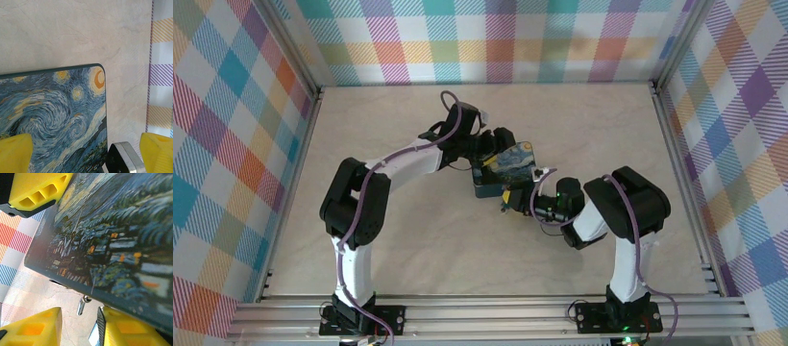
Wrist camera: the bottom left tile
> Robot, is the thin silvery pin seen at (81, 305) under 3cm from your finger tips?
nope
